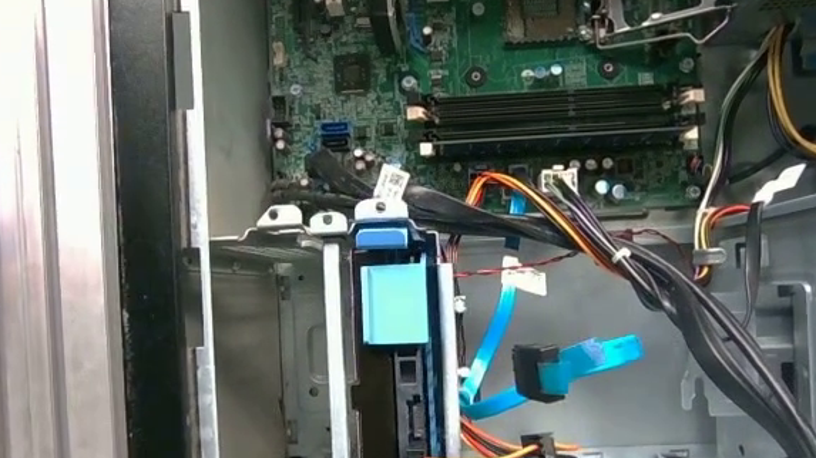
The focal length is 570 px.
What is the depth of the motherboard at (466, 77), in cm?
32.5
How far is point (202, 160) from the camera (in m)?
0.18
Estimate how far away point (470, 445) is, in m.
0.24
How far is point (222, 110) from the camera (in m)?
0.26
